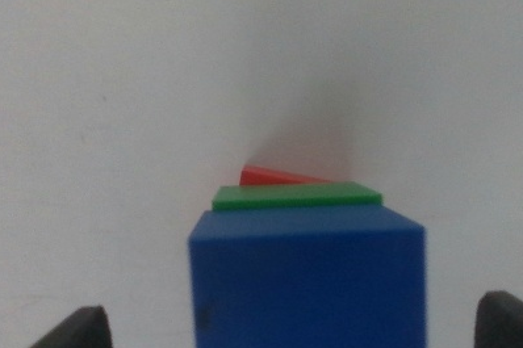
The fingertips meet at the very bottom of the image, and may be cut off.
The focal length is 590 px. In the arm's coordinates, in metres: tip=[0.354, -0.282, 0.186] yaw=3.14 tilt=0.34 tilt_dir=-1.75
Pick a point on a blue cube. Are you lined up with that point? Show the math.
Blue cube: at (309, 272)
Where the gripper would land: (289, 287)
Gap right in the image ≈ 0.006 m
Gap up in the image ≈ 0.004 m
Image right, in the arm's axes = (cos(yaw), sin(yaw)) = (cos(3.14), sin(3.14)) = (-1.000, 0.002)
Image up, in the arm's axes = (-sin(yaw), cos(yaw)) = (-0.002, -1.000)
Move = gap right × image right + gap up × image up = 0.006 × (-1.000, 0.002) + 0.004 × (-0.002, -1.000) = (-0.006, -0.004) m
Target = tip + move = (0.354, -0.282) + (-0.006, -0.004) = (0.348, -0.286) m
Length of the move = √((-0.006)² + (-0.004)²) = 0.007 m
Lined up (within 0.02 m)? 0.007 < 0.02, so yes
